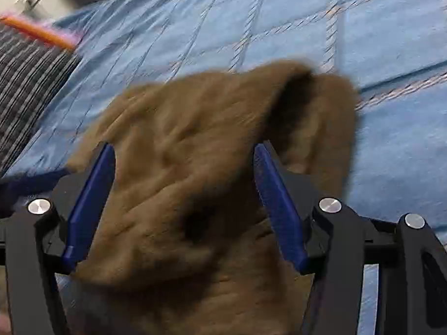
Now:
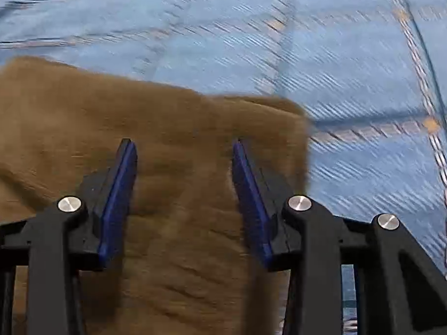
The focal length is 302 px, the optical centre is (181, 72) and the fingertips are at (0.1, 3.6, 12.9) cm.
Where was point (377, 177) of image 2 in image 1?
[417, 122]
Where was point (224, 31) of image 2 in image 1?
[291, 28]
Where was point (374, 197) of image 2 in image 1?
[415, 141]
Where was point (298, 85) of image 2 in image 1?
[351, 59]
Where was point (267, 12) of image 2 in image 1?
[323, 2]
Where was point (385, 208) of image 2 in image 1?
[424, 151]
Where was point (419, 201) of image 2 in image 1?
out of view
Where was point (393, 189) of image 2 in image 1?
[432, 131]
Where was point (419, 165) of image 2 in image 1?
out of view
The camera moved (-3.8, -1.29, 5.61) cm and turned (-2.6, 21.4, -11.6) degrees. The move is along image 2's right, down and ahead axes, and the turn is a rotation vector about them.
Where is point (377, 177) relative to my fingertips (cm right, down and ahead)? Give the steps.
Same point in image 1: (417, 122)
Lens distortion: too large to triangulate
Estimated depth ≈ 15.2 cm
Right of the camera ≈ 12.4 cm
Down from the camera ≈ 6.6 cm
Offset = (right, down, depth) − fingertips = (12.4, 6.6, 15.2) − (0.1, 3.6, 12.9) = (12.3, 3.0, 2.3) cm
Between the fingers? no
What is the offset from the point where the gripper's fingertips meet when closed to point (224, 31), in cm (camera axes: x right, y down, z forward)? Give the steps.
Same point in image 1: (291, 28)
Lens distortion: too large to triangulate
Estimated depth ≈ 31.0 cm
Right of the camera = (x − centre x) × depth ÷ focal length = (224 − 181) × 31.0 ÷ 302 = 4.4 cm
Down from the camera = (y − centre y) × depth ÷ focal length = (31 − 72) × 31.0 ÷ 302 = -4.2 cm
Offset = (right, down, depth) − fingertips = (4.4, -4.2, 31.0) − (0.1, 3.6, 12.9) = (4.3, -7.8, 18.1) cm
Between the fingers? no
